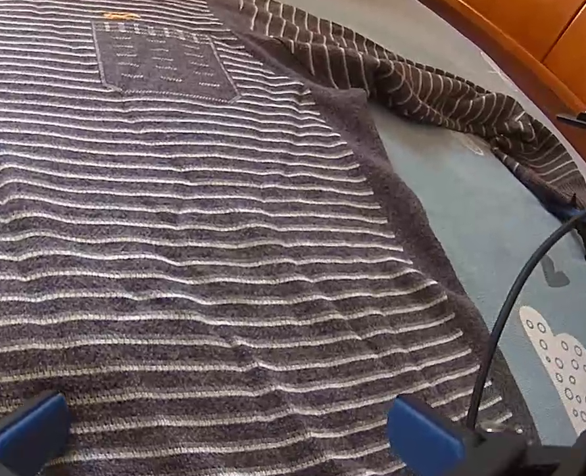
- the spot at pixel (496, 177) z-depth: 44cm
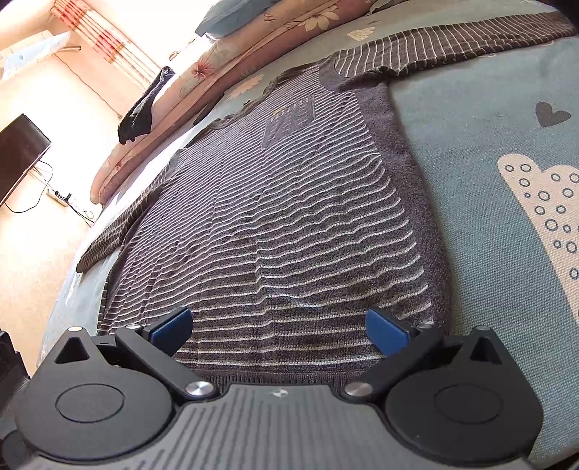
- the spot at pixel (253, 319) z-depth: 19cm
